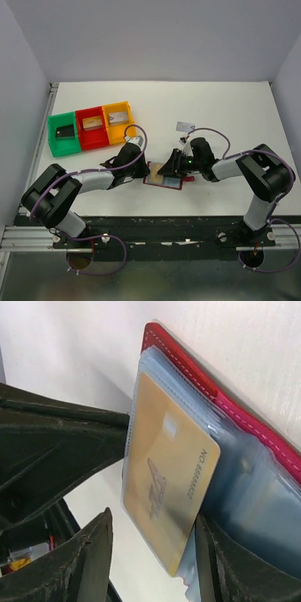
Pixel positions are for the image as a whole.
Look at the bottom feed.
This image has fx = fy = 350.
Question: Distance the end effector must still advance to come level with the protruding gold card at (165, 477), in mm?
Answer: 14

